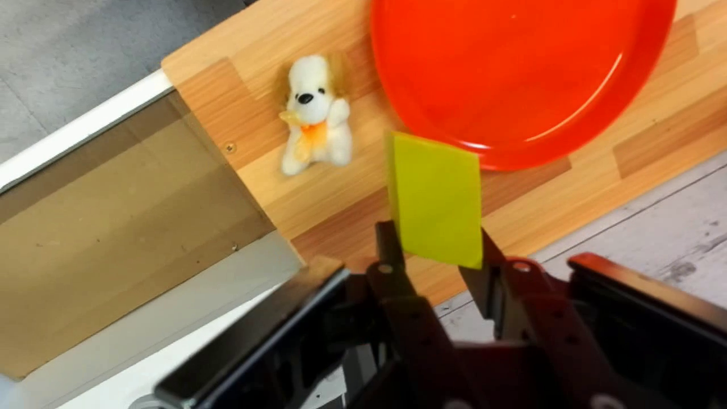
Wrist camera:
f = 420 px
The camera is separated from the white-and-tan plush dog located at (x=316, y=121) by 23 centimeters.
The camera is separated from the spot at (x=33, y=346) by 40 centimeters.
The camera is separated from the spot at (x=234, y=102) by 25 centimeters.
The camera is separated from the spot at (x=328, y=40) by 24 centimeters.
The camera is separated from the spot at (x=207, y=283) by 37 centimeters.
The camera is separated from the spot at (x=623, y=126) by 29 centimeters.
